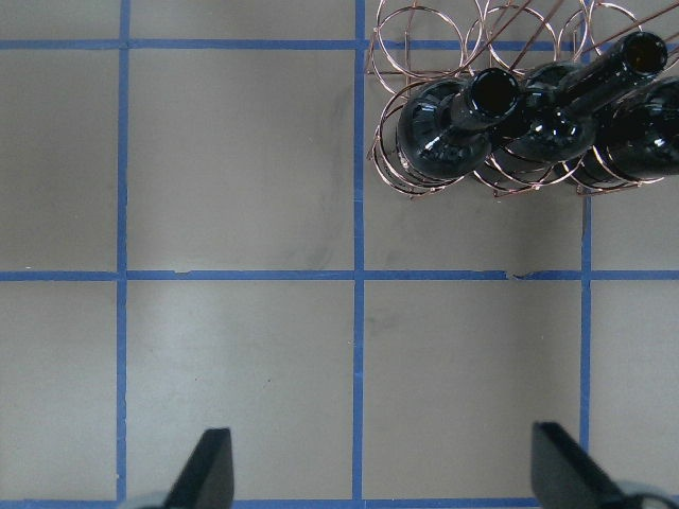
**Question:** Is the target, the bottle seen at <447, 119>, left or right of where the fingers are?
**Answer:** Right.

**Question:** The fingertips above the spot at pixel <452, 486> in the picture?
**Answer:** Yes.

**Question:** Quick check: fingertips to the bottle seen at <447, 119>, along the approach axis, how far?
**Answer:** Around 6.8 inches.

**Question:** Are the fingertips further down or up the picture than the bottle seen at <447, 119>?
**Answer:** Down.

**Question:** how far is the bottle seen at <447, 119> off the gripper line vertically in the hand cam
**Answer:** Up by 5.2 inches.

